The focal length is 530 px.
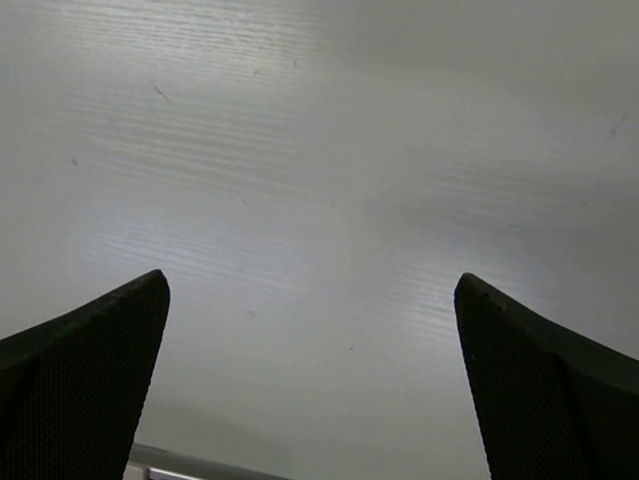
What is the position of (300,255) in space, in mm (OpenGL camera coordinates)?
(-11, -9, -311)

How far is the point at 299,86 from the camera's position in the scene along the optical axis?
0.28 m

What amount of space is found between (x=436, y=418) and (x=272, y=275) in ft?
0.44

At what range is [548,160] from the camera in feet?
0.89

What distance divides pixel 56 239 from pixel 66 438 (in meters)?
0.27

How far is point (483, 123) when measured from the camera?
0.886 ft

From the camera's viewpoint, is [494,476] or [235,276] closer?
[494,476]

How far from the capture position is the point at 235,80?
286 millimetres

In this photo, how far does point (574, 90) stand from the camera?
257mm

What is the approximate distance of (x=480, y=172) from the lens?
0.912 feet

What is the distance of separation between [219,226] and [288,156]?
0.06 m

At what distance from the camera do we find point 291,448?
13.98 inches

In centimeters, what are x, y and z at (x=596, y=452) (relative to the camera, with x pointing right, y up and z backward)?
(3.8, -2.9, -7.1)

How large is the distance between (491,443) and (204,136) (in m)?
0.23

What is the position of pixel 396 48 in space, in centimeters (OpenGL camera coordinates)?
(4.0, 9.9, -26.6)

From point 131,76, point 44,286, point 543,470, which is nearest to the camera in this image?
point 543,470

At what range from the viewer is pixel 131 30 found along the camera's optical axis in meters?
0.29

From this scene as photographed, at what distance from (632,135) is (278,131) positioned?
0.18 meters

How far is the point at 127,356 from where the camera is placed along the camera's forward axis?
122 millimetres

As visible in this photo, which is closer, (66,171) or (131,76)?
(131,76)

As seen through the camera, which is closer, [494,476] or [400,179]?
[494,476]

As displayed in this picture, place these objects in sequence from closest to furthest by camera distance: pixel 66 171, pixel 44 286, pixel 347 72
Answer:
1. pixel 347 72
2. pixel 66 171
3. pixel 44 286

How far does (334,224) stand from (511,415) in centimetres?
20.4
